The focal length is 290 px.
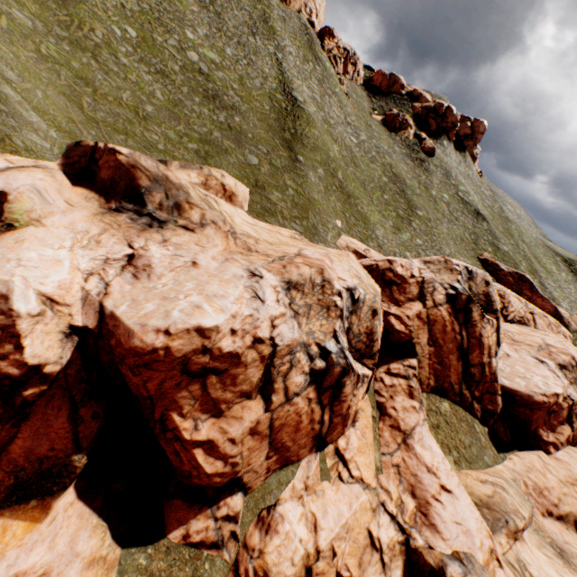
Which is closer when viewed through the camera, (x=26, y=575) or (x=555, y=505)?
(x=26, y=575)

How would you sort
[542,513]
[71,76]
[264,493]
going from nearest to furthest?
1. [264,493]
2. [71,76]
3. [542,513]

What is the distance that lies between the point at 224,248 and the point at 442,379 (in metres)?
19.7

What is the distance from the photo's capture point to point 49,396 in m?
9.37

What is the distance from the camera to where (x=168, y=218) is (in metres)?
16.2

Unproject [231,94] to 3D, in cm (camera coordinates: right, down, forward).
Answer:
(-599, -2034, 3020)

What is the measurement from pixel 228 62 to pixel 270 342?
3485cm

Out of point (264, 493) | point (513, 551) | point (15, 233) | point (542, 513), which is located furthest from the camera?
point (542, 513)

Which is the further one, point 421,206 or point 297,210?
point 421,206

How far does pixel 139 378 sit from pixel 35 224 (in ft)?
27.0

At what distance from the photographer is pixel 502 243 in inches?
2093

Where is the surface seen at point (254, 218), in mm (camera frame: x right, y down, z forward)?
(-2767, -5718, 23609)

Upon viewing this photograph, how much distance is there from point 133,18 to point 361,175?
28.8 m

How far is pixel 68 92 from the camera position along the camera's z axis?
1842 cm

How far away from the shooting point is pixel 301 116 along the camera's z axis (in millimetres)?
34719

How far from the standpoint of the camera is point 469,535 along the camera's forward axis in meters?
15.2

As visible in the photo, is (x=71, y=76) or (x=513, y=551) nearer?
(x=513, y=551)

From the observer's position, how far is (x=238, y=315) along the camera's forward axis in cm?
1098

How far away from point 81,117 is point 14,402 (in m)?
17.7

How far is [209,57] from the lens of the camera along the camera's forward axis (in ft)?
101

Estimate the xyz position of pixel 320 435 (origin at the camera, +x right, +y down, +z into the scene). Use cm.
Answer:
(168, 772, 1512)

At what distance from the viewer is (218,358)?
34.8 ft

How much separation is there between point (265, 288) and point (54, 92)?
18036mm
